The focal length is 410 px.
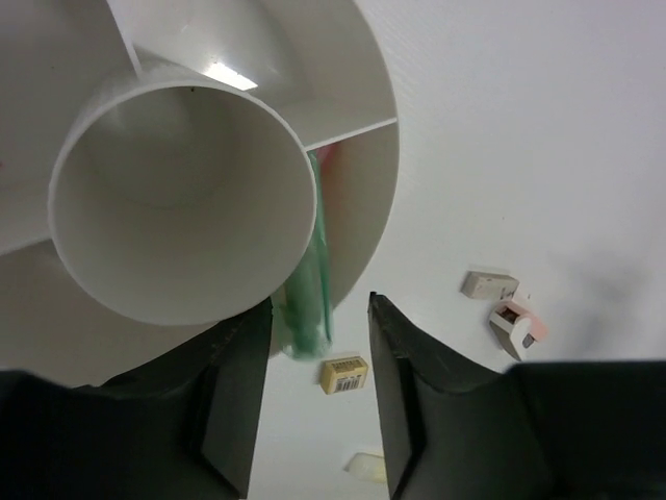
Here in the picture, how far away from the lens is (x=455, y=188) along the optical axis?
0.956 ft

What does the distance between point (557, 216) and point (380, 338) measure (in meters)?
0.32

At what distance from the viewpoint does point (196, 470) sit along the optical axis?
6.9cm

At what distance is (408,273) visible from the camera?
0.30 metres

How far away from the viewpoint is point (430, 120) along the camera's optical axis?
25.9 centimetres

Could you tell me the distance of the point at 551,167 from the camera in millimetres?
329

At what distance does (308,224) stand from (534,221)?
0.29 meters

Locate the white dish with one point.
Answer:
[359, 63]

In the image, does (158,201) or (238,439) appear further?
(158,201)

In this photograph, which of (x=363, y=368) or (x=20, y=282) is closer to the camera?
(x=20, y=282)

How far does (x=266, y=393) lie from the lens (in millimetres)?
289

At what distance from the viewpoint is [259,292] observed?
11.5cm

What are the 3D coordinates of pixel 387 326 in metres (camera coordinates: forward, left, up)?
(0.106, -0.013, -0.020)

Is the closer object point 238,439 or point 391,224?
point 238,439

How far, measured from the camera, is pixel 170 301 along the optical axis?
0.349ft

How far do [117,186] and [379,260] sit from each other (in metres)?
0.17

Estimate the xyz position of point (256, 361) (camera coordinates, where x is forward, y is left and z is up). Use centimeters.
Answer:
(11.6, 2.3, -3.2)

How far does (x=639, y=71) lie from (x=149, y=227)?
1.279ft
